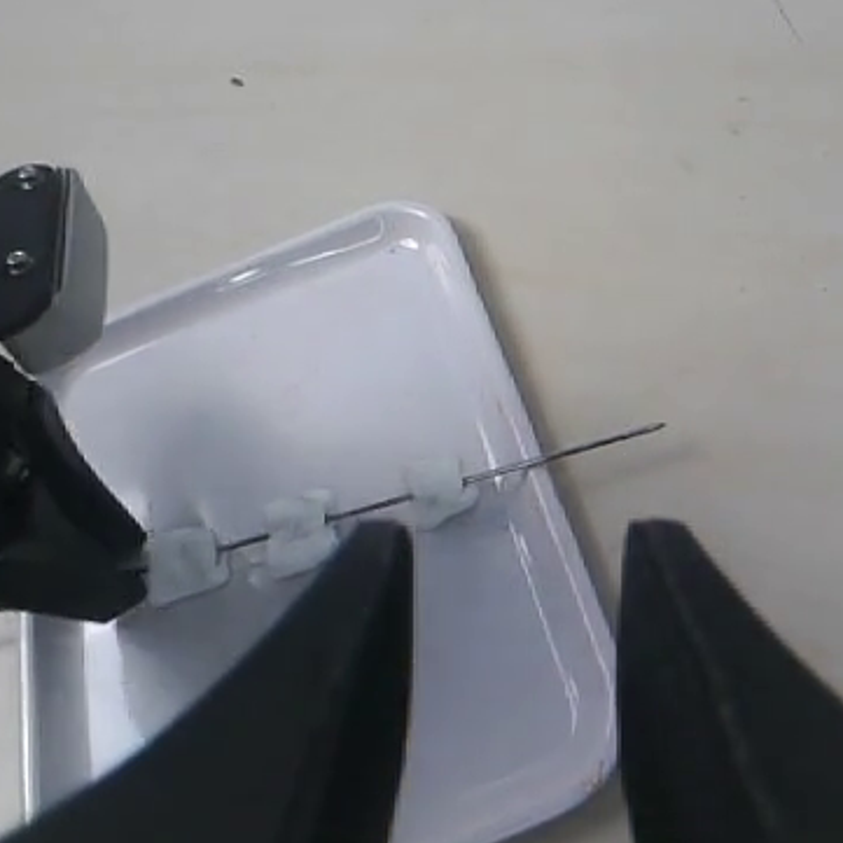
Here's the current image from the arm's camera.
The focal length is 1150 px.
Query: Is the gripper going to be short of the tray seen at (337, 358) even after moving 200 millimeters in the direction it points? True or false?
Result: True.
Query: For alignment with the tray seen at (337, 358), would you move the gripper left or right?
Result: left
